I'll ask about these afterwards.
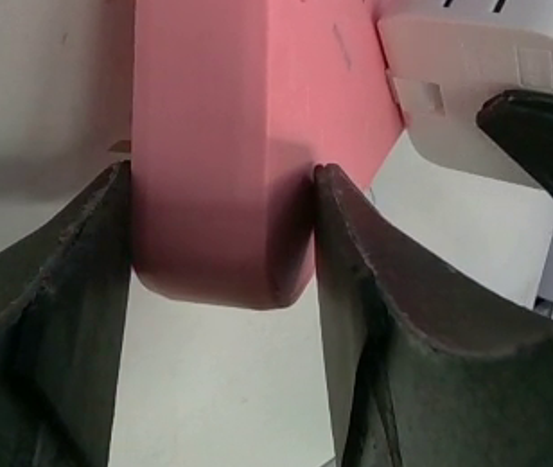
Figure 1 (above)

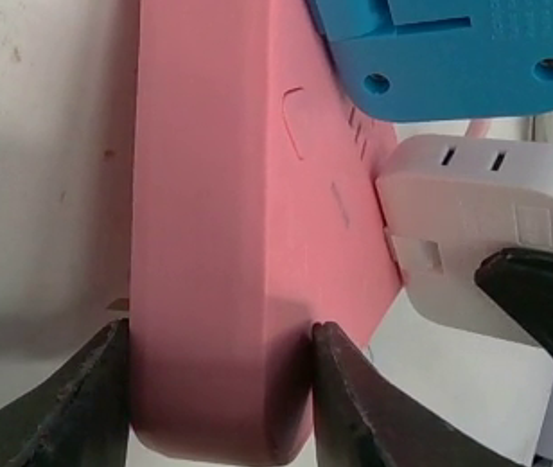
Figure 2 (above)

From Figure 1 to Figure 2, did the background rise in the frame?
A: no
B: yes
A
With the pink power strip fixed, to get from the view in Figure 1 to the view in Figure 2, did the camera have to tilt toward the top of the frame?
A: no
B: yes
B
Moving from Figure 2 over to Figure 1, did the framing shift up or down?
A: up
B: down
B
